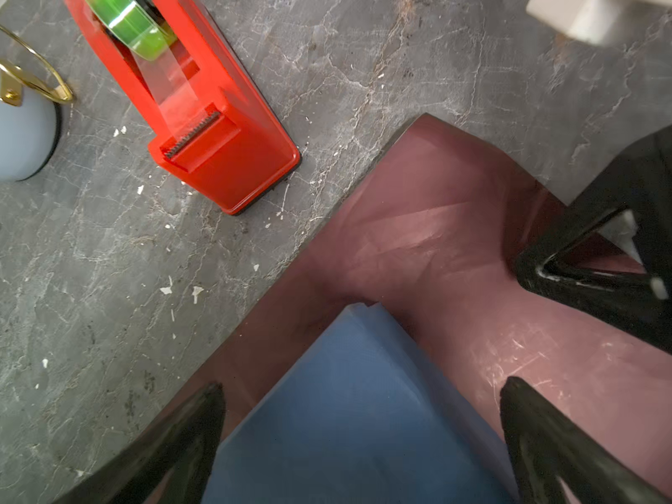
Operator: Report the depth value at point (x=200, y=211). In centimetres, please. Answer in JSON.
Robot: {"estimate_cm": 20.9}
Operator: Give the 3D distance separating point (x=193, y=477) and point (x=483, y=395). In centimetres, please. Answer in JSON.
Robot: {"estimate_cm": 13.5}
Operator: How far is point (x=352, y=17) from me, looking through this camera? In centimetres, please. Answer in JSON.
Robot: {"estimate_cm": 19.0}
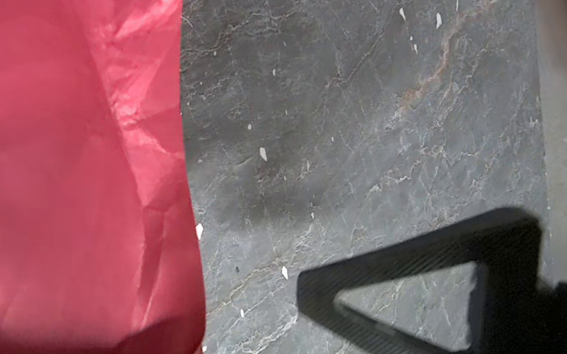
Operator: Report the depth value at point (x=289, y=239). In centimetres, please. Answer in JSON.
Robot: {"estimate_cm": 24.3}
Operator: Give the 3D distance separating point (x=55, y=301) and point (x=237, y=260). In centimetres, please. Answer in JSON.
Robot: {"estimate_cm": 14.4}
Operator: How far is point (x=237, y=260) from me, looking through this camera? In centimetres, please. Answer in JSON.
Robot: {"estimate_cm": 21.5}
